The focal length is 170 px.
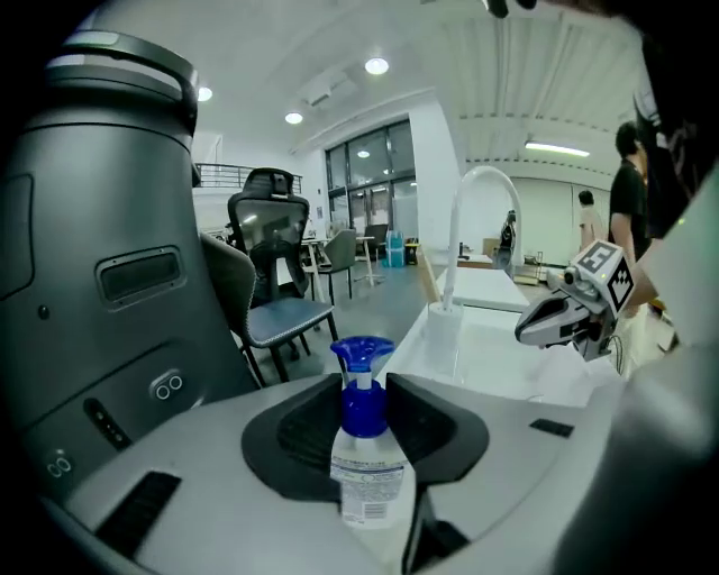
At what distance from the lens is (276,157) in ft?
15.920

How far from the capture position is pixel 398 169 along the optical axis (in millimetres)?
4627

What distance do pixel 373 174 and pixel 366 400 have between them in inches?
251.23

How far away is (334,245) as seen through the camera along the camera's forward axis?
1584mm

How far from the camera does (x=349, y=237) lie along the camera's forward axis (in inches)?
70.04

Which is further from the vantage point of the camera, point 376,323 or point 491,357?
point 376,323

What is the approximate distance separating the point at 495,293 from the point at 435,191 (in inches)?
170.91

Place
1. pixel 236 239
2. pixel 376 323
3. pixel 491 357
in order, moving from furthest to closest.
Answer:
pixel 376 323, pixel 236 239, pixel 491 357

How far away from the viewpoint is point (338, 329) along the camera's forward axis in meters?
1.479

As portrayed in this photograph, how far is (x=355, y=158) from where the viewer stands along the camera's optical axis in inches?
204.43

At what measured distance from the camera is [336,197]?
597.6 cm

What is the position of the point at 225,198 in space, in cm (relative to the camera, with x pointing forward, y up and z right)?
(390.7, 276.7, -412.7)

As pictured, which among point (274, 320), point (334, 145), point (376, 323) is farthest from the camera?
point (334, 145)

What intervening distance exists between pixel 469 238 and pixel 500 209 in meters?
1.094

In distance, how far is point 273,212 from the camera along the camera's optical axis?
0.854 metres

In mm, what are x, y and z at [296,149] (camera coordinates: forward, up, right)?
(5088, 5303, -2512)

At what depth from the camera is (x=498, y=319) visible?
39.7cm

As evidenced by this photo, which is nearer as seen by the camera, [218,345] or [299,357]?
[218,345]

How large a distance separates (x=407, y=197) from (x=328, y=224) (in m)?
3.064

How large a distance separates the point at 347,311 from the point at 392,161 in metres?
5.311

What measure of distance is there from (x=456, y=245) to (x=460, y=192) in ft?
0.271

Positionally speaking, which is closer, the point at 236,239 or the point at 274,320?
the point at 274,320

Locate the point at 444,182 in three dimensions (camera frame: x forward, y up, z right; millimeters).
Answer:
(3645, 2738, 2073)
